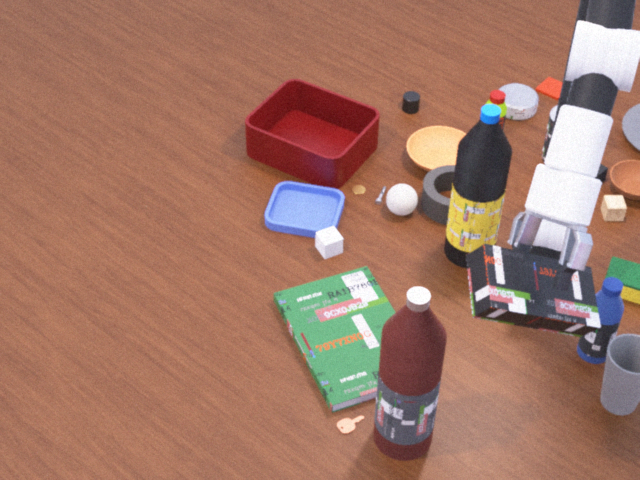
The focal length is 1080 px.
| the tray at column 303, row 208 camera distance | 197 cm |
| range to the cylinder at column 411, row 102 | 215 cm |
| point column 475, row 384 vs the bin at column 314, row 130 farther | the bin at column 314, row 130 |
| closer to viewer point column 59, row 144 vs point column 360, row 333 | point column 360, row 333 |
